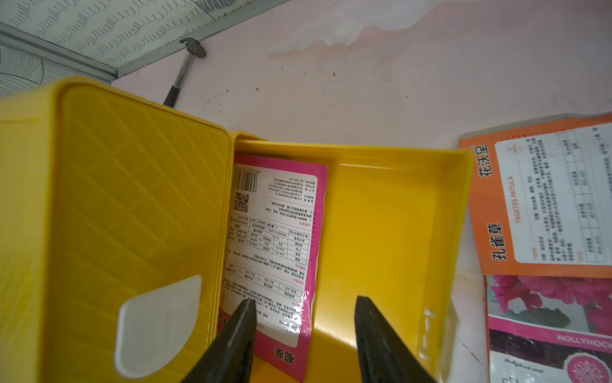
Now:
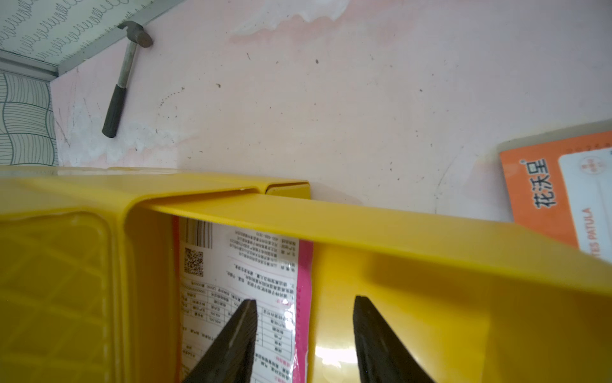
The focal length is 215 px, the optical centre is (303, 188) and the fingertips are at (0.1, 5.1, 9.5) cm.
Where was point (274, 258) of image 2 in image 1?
[299, 193]
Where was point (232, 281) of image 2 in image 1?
[269, 214]
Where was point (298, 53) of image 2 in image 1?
[320, 67]
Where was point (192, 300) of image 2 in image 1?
[237, 229]
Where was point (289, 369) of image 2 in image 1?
[304, 272]
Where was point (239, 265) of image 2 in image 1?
[274, 201]
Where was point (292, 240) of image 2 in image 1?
[313, 181]
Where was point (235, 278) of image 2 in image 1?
[271, 211]
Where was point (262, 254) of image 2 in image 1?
[292, 191]
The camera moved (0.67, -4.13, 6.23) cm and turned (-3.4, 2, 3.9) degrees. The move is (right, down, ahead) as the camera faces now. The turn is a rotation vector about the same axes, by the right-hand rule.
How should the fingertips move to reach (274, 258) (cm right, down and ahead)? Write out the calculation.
Match in image 1: (299, 193)
Lens distortion: small
With the camera's turn undone = (299, 193) rotated by (3.4, -2, -3.9) degrees = (291, 181)
Disparity in y = 181 - 258 = -77 px
Pixels from centre = 181 - 188 = -7 px
Depth = (focal length * move down - pixels from centre * move ahead) / disparity = (215 * (-4.13) - (-7) * 6.23) / (-77) = (-887.95 - (-43.61)) / (-77) = -844.34 / (-77) = 11.0 cm
Right of the camera ≈ -1.5 cm
Down from the camera ≈ 3.3 cm
From the fingertips = (right, down, depth) - fingertips = (-1.5, 3.3, 11.0) - (0.1, 5.1, 9.5) = (-1.6, -1.8, 1.5) cm
Between the fingers? no
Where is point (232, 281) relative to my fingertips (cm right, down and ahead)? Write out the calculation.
Match in image 1: (269, 214)
Lens distortion: small
With the camera's turn undone = (269, 214) rotated by (3.4, -2, -3.9) degrees = (263, 204)
Disparity in y = 204 - 281 = -77 px
Pixels from centre = 204 - 188 = 16 px
Depth = (focal length * move down - pixels from centre * move ahead) / disparity = (215 * (-4.13) - 16 * 6.23) / (-77) = (-887.95 - 99.68) / (-77) = -987.63 / (-77) = 12.8 cm
Right of the camera ≈ -4.2 cm
Down from the camera ≈ 5.2 cm
From the fingertips = (right, down, depth) - fingertips = (-4.2, 5.2, 12.8) - (0.1, 5.1, 9.5) = (-4.3, 0.1, 3.3) cm
Between the fingers? no
